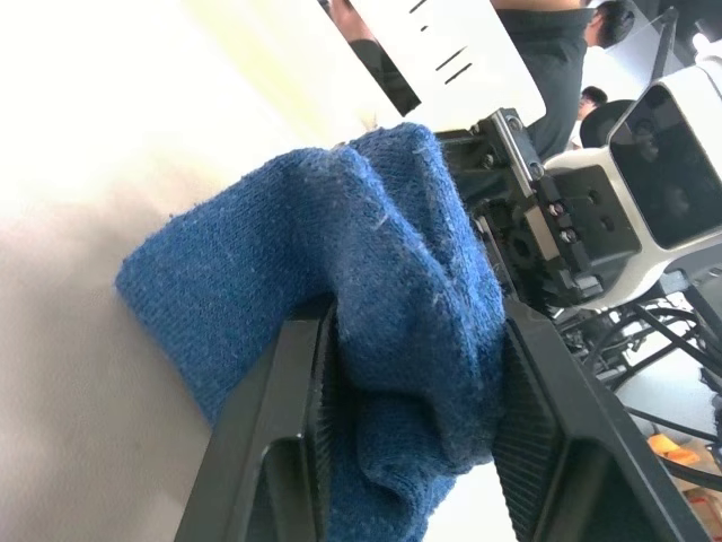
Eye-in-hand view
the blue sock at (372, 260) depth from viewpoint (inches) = 2.8
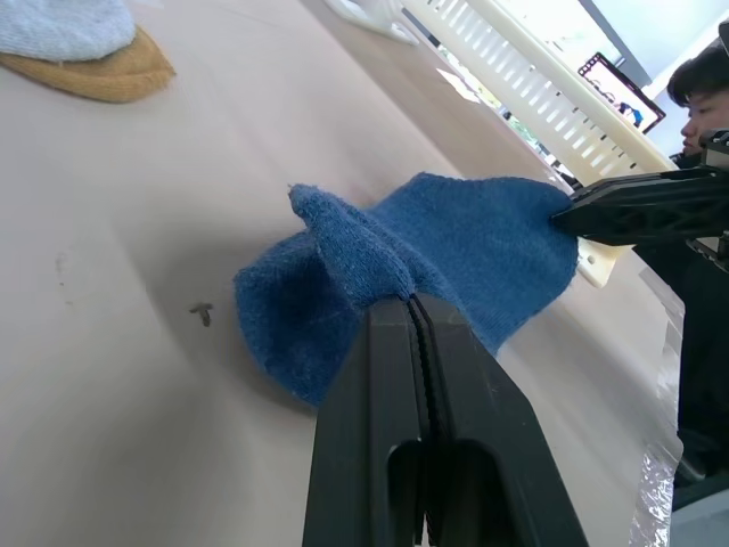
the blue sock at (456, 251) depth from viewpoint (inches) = 7.6
